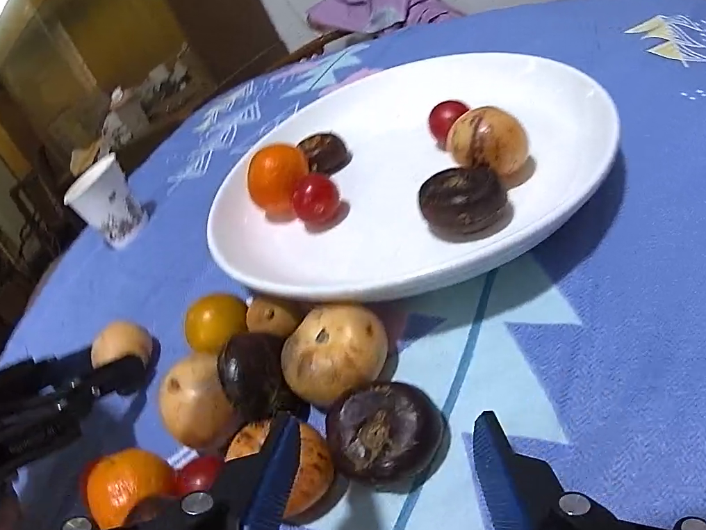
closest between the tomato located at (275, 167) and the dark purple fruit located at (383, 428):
The dark purple fruit.
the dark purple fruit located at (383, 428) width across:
0.041 m.
